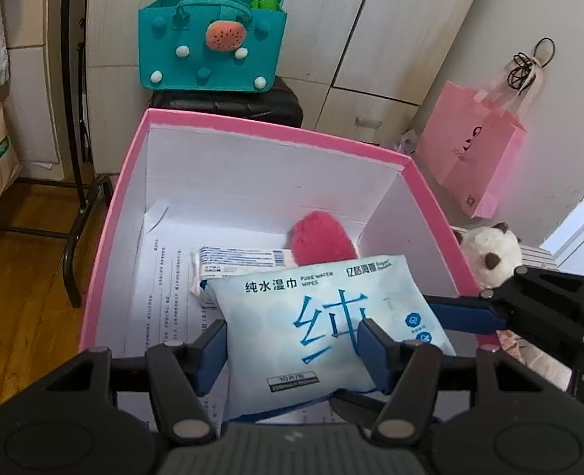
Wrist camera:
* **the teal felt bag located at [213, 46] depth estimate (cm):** 59.8
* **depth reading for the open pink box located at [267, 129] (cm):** 23.3
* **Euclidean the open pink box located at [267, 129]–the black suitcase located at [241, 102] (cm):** 55.8
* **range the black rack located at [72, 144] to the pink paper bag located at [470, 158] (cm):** 98.1
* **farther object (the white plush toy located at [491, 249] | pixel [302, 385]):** white plush toy located at [491, 249]
